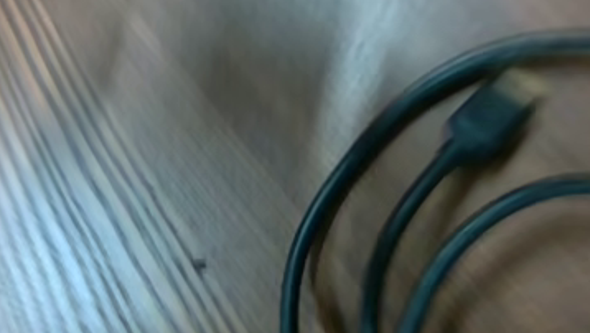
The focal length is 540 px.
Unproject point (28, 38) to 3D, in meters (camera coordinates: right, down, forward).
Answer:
(-0.110, -0.053, 0.219)

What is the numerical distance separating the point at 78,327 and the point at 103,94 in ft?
0.285

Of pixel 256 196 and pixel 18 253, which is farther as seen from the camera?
pixel 18 253

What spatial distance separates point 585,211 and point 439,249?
4.0 cm

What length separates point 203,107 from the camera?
0.189 meters

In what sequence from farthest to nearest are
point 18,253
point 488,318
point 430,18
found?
point 18,253, point 430,18, point 488,318

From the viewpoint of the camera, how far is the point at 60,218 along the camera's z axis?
19.6 centimetres

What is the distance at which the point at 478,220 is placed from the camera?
0.503 ft

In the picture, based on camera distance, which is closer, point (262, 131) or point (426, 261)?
point (426, 261)

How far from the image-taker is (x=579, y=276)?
146mm

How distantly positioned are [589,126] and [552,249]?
0.036 metres

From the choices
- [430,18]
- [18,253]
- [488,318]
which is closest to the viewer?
[488,318]

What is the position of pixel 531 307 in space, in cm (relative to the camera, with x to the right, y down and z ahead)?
(6.5, 3.9, 14.7)

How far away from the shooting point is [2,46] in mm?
222

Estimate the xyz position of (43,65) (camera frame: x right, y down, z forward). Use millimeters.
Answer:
(-102, -41, 214)

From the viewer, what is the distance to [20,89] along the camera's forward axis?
21.4 centimetres

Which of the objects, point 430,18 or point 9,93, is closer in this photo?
point 430,18

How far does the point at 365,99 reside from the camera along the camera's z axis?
17.4 cm

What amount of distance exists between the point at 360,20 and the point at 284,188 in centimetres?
6.0

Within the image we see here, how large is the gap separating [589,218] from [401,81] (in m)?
0.067

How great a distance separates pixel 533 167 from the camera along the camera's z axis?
156 millimetres

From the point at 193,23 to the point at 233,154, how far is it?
0.174 feet

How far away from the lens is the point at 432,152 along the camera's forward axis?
0.540 feet
